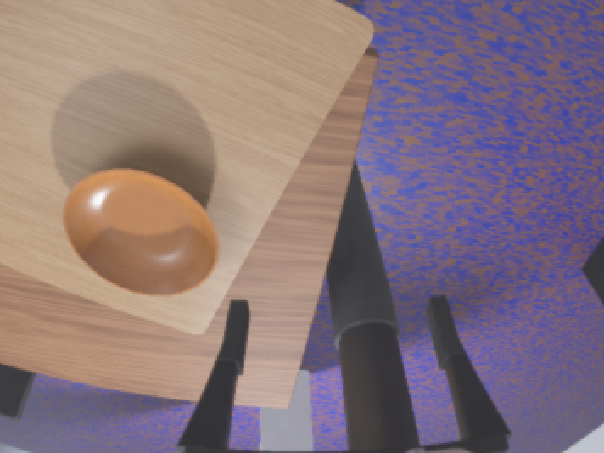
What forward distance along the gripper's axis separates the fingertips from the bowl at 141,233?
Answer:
~8.2 inches
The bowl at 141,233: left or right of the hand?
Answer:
left
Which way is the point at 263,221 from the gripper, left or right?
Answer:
left
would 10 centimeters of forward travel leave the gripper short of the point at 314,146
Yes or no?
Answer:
yes
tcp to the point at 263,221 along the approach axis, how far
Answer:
~8.6 inches
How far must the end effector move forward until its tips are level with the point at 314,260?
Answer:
~8.8 inches
